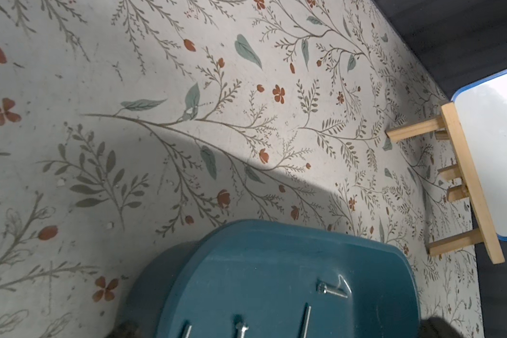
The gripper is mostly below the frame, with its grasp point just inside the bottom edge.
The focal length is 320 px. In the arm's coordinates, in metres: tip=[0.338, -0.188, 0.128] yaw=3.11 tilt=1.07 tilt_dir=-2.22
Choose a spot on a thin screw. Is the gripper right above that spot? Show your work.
Thin screw: at (187, 328)
Where the gripper would land: (124, 306)
Error right in the image ≈ 0.035 m
Error up in the image ≈ -0.013 m
Image right, in the arm's axes = (cos(yaw), sin(yaw)) = (cos(3.11), sin(3.11)) = (-1.000, 0.032)
Image up, in the arm's axes = (-sin(yaw), cos(yaw)) = (-0.032, -1.000)
Move = error right × image right + error up × image up = 0.035 × (-1.000, 0.032) + (-0.013) × (-0.032, -1.000) = (-0.035, 0.014) m
Target = tip + move = (0.338, -0.188) + (-0.035, 0.014) = (0.303, -0.174) m
Distance to move = √((-0.035)² + 0.014²) = 0.038 m
Lined up (within 0.02 m)? 0.038 ≥ 0.02, so no
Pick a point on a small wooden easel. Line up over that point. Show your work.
Small wooden easel: at (443, 125)
Where the gripper would land: (124, 306)
Error right in the image ≈ 0.336 m
Error up in the image ≈ 0.177 m
Image right, in the arm's axes = (cos(yaw), sin(yaw)) = (cos(3.11), sin(3.11)) = (-1.000, 0.032)
Image up, in the arm's axes = (-sin(yaw), cos(yaw)) = (-0.032, -1.000)
Move = error right × image right + error up × image up = 0.336 × (-1.000, 0.032) + 0.177 × (-0.032, -1.000) = (-0.342, -0.166) m
Target = tip + move = (0.338, -0.188) + (-0.342, -0.166) = (-0.004, -0.354) m
Distance to move = √((-0.342)² + (-0.166)²) = 0.380 m
Lined up before the move (within 0.02 m)? 0.380 ≥ 0.02, so no
